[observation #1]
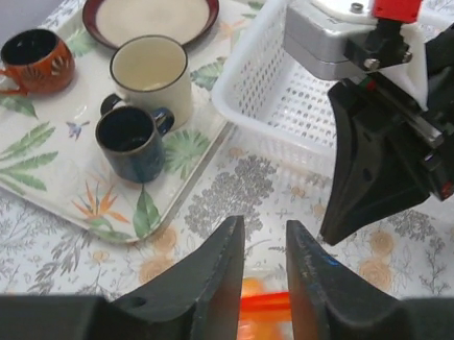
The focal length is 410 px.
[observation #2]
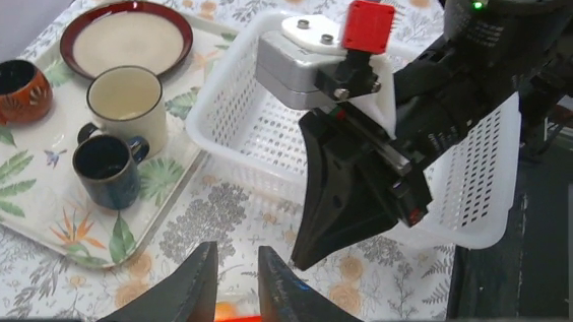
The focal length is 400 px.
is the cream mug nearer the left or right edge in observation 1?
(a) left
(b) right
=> (a) left
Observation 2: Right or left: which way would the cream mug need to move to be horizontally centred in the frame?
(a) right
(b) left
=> (a) right
